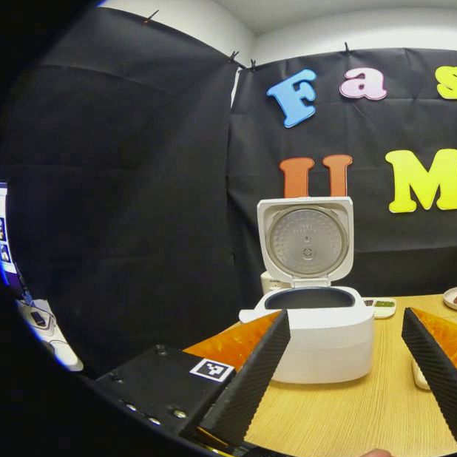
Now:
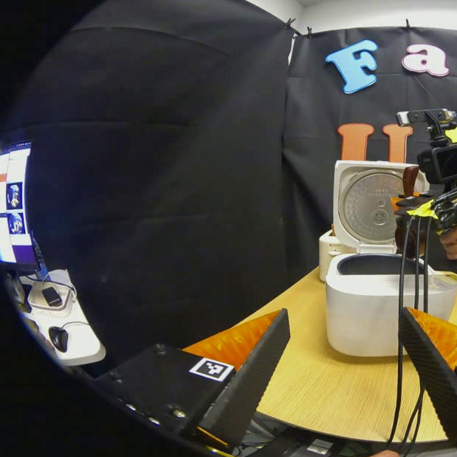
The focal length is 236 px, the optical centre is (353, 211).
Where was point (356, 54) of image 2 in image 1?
[295, 85]
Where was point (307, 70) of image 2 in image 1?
[249, 106]
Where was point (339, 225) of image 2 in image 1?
[270, 262]
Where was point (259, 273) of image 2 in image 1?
[218, 309]
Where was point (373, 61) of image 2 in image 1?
[312, 91]
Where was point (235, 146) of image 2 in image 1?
[181, 187]
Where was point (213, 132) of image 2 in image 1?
[160, 175]
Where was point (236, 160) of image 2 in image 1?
[183, 200]
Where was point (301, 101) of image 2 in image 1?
[244, 138]
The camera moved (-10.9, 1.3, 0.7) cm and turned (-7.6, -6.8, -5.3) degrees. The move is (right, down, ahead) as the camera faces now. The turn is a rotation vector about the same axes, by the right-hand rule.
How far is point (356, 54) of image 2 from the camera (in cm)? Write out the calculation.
In image 1: (295, 85)
Lens distortion: too large to triangulate
Depth by eye ≈ 87.2 cm
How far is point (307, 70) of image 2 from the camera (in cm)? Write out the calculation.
In image 1: (249, 106)
Lens distortion: too large to triangulate
Depth by eye ≈ 90.5 cm
